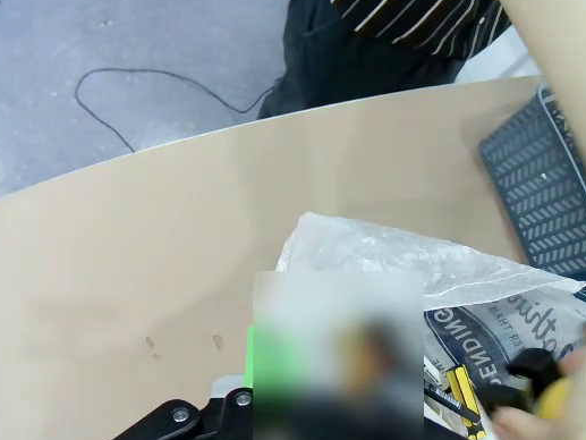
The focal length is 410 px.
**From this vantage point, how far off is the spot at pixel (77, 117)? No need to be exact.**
129 cm.

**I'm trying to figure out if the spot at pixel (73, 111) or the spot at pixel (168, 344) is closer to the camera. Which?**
The spot at pixel (168, 344) sits closer.

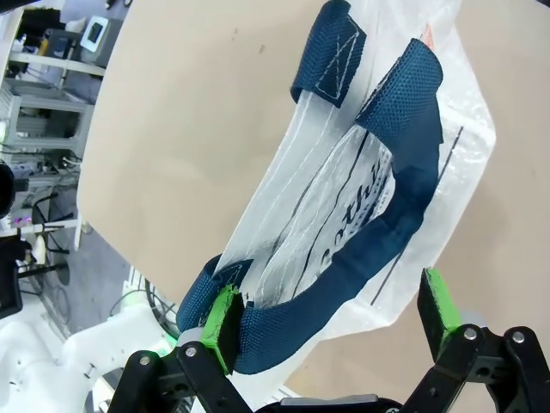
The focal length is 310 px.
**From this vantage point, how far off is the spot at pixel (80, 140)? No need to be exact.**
174 cm.

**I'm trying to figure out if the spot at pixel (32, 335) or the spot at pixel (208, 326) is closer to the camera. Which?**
The spot at pixel (208, 326) sits closer.

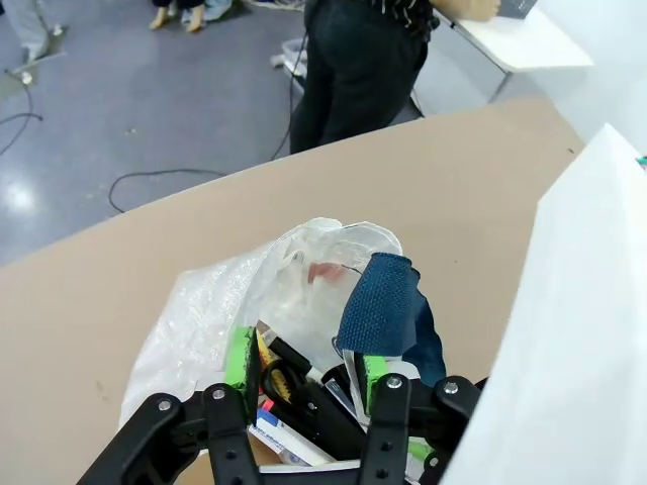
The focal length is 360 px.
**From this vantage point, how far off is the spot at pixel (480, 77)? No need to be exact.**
134 cm.

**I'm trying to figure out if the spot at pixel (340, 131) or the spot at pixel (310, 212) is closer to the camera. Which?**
The spot at pixel (310, 212) sits closer.

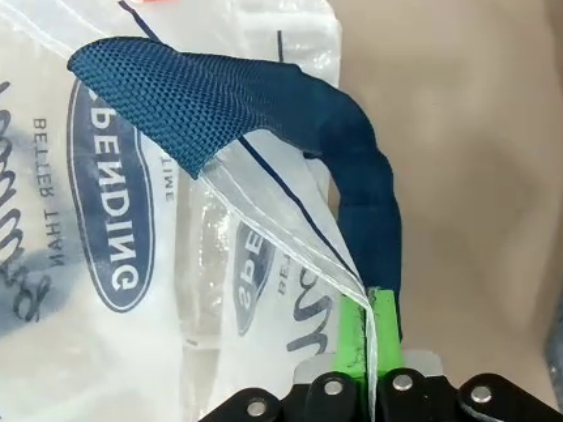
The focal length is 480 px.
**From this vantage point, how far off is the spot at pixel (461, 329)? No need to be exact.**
23 cm.

